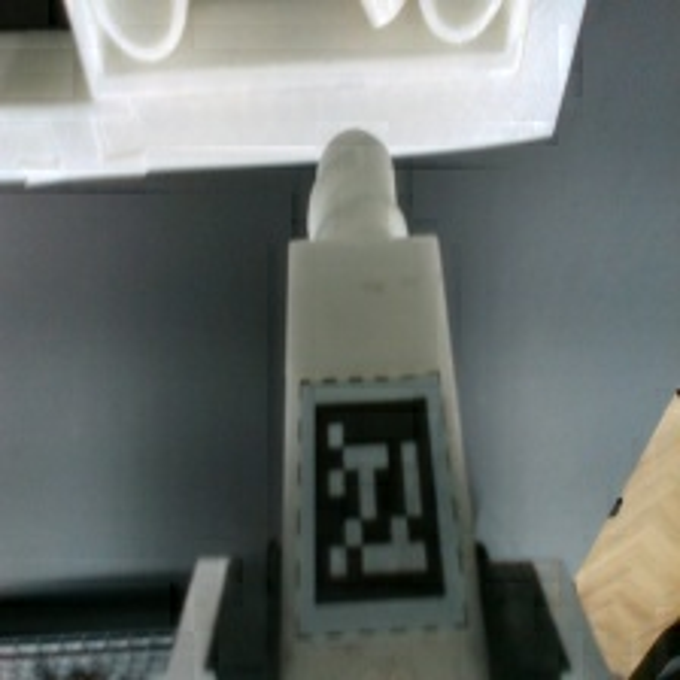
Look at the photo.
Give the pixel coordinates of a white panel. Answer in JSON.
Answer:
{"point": [183, 122]}
